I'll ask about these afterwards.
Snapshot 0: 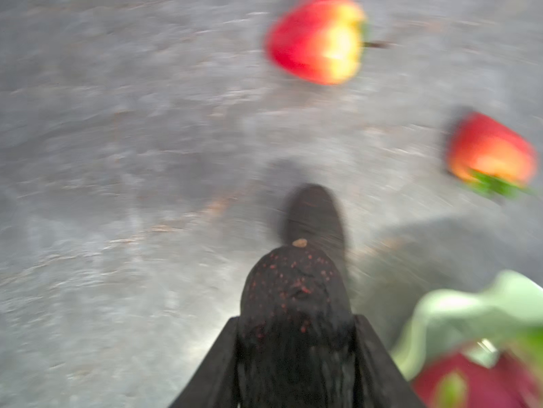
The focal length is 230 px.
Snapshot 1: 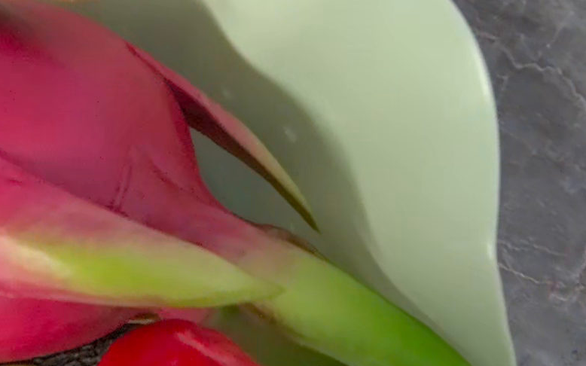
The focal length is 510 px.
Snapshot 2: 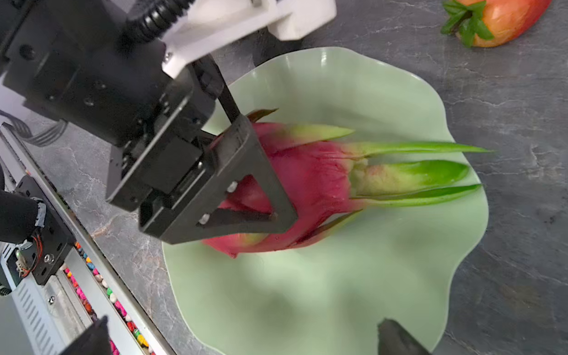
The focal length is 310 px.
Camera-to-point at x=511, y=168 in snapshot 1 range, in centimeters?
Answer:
approximately 17.5 centimeters
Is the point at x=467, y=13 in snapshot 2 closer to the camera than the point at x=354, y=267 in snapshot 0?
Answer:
nope
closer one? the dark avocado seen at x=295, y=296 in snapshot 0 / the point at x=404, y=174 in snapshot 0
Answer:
the dark avocado seen at x=295, y=296 in snapshot 0
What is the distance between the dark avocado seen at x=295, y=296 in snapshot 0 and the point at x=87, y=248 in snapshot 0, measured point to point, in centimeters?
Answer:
approximately 19.0 centimeters
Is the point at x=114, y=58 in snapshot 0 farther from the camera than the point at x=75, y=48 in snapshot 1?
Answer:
yep
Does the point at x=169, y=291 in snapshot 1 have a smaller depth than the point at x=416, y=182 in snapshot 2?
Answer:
yep
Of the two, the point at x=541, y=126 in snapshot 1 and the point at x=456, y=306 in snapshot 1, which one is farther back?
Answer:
the point at x=541, y=126 in snapshot 1
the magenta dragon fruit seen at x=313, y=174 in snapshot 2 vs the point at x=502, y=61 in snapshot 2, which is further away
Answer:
the point at x=502, y=61 in snapshot 2
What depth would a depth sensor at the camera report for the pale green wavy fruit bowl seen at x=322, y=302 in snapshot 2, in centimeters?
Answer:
approximately 24.1 centimeters
